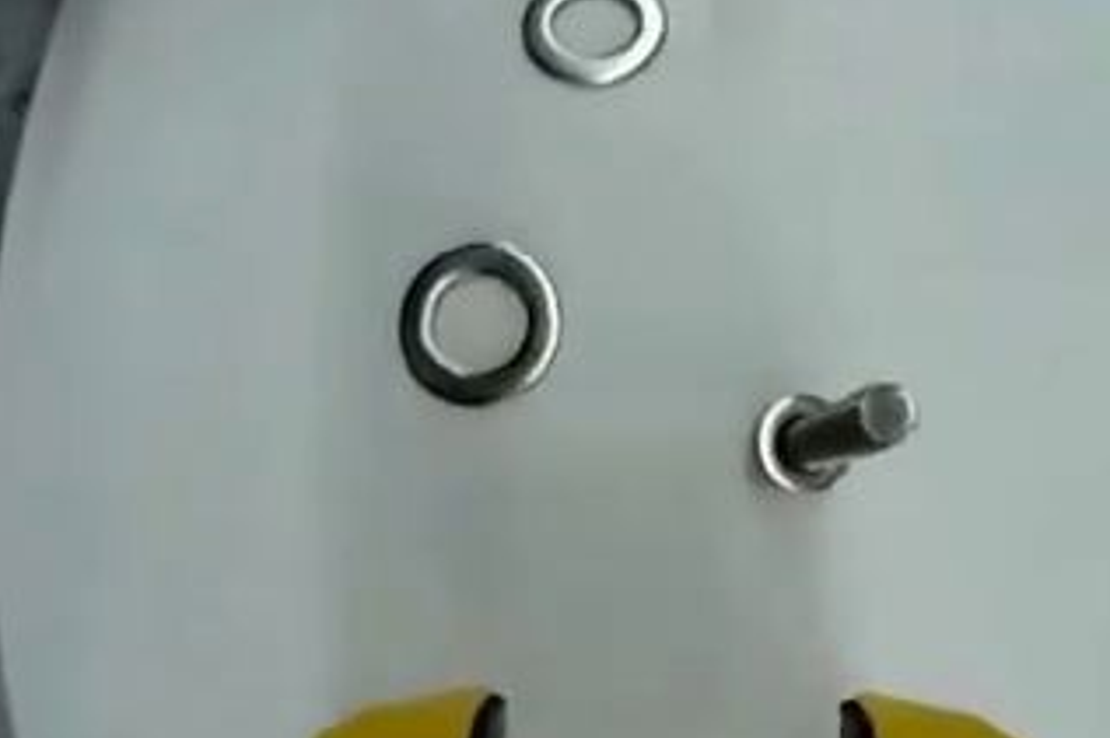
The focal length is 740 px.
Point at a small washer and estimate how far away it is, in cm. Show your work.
Location: (498, 260)
Opposite edges: (479, 243), (479, 403)
Span in pixels = 403 − 243 = 160 px
Physical span ≈ 3.6 cm
Depth = focal length × physical span ÷ span in pixels = 740 × 3.6 ÷ 160 = 16.6 cm
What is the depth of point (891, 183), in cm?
16.8
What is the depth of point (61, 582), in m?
0.147
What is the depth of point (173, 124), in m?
0.169
